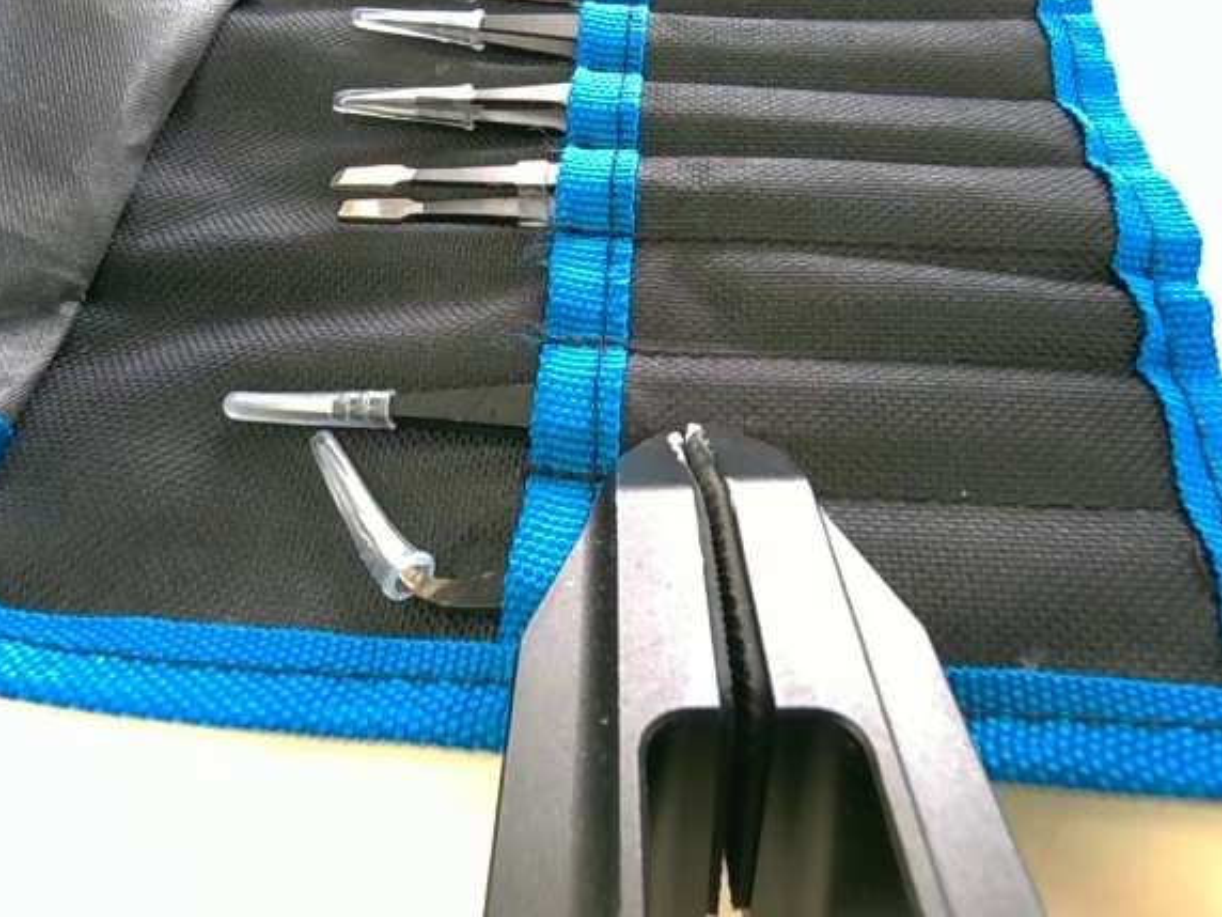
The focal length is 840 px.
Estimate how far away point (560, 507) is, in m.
0.103
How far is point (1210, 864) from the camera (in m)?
0.085
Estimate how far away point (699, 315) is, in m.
0.117
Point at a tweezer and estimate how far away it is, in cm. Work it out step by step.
Pixel: (547, 35)
Endpoints: (361, 29), (577, 34)
Span in pixels = sqrt((577 - 361)^2 + (34 - 29)^2) = 216 px
Physical span ≈ 4.0 cm
Depth = focal length * physical span / span in pixels = 840 * 4.0 / 216 = 15.6 cm
